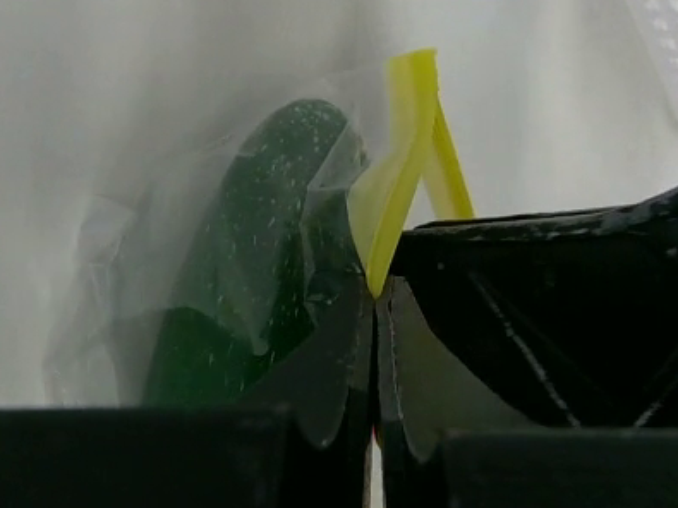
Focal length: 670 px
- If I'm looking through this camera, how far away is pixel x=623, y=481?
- Measured from the camera, pixel x=623, y=481 is 3.2 centimeters away.
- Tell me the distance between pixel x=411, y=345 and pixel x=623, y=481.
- A straight line from pixel x=411, y=345 to pixel x=623, y=481 would be 7.1 centimeters long.
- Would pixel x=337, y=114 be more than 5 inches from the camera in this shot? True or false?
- True
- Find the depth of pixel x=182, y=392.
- From where the picture was taken, pixel x=182, y=392 is about 16.4 centimeters away.
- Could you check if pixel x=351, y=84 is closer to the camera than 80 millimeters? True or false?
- False
